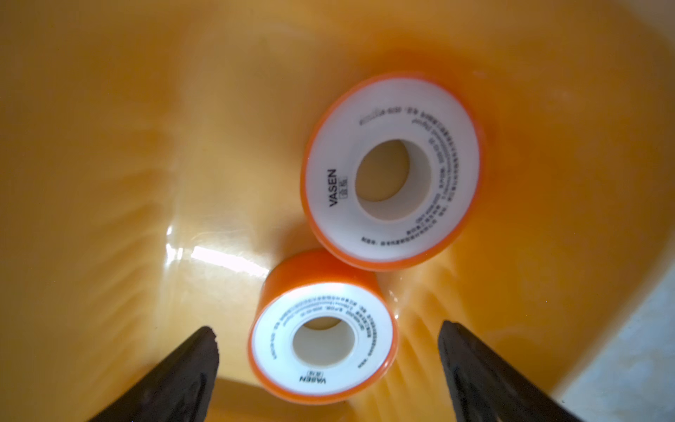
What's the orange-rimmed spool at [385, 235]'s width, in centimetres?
7.6 cm
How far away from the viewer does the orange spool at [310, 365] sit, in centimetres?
12.3 cm
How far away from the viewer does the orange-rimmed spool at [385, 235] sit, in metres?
0.107 m
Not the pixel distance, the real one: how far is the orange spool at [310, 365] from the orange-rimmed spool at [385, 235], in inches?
3.0 in
